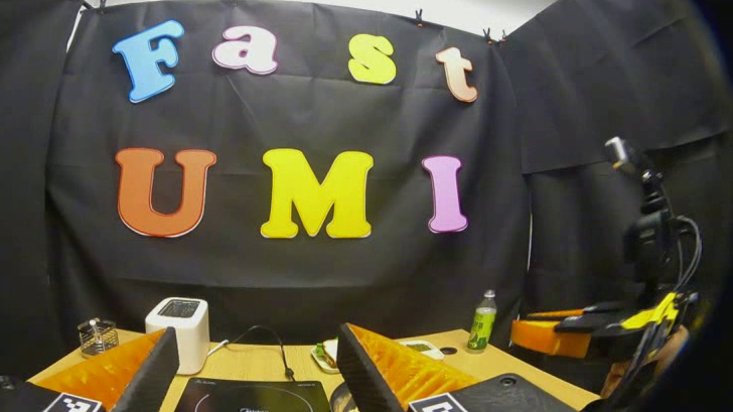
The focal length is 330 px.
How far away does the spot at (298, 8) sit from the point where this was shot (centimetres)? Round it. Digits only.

98

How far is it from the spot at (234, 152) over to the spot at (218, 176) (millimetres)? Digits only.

93

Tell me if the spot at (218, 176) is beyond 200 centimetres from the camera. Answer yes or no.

no

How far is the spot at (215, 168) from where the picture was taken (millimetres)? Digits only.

836

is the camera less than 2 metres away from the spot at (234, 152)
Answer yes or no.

yes

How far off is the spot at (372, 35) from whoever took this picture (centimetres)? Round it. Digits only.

108

